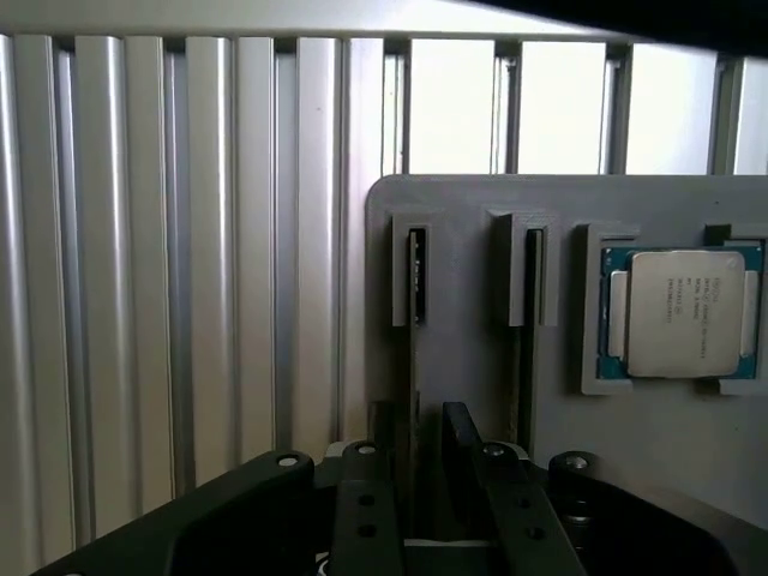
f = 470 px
| width of the square silver processor chip | 4 cm |
| the square silver processor chip depth estimate | 15 cm |
